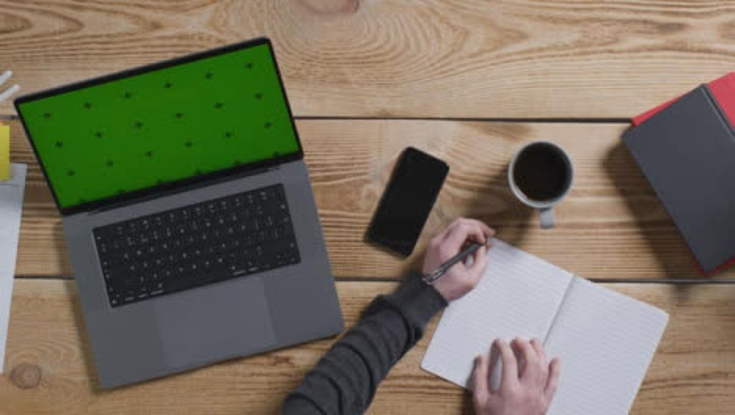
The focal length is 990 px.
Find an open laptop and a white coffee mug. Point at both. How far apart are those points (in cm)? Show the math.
Open laptop: pixel (186, 213), depth ≈ 132.1 cm
White coffee mug: pixel (541, 178), depth ≈ 130.6 cm
Difference across the image ≈ 47.5 cm
Depth difference = 132.1 − 130.6 = 1.5 cm
Distance = √(difference across the image² + depth difference²) = √(47.5² + 1.5²) = 47.5 cm
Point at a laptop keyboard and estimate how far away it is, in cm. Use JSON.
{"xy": [197, 246], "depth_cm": 131.8}
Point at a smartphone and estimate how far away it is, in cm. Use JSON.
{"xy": [407, 201], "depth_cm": 134.7}
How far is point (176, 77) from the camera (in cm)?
125.1
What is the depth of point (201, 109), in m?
1.279
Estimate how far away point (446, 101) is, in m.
1.349
